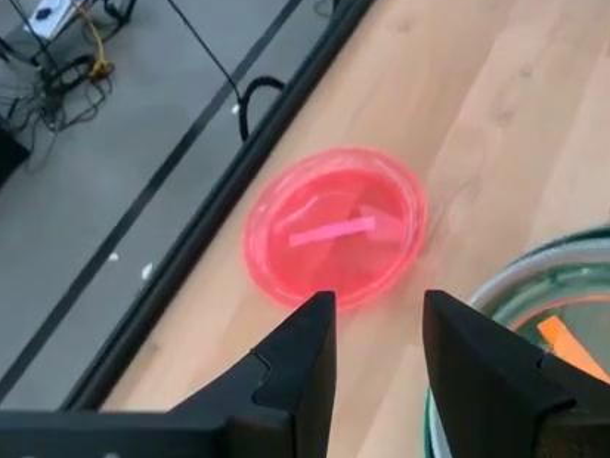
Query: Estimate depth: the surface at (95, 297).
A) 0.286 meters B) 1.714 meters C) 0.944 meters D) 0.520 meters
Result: B
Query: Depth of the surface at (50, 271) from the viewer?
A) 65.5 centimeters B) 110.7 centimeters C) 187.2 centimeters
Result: C
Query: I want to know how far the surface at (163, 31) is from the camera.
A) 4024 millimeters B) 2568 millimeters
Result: B
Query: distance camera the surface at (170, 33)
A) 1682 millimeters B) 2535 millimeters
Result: B
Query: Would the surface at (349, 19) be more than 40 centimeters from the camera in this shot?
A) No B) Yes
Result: B
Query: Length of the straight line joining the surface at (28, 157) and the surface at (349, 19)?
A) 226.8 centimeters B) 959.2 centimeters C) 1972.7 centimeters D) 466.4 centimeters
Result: A
